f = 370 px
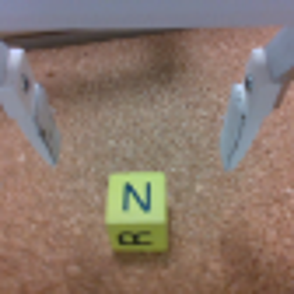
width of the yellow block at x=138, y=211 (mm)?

33

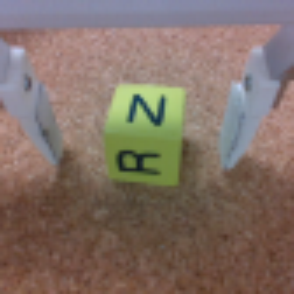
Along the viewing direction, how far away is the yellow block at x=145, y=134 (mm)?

157

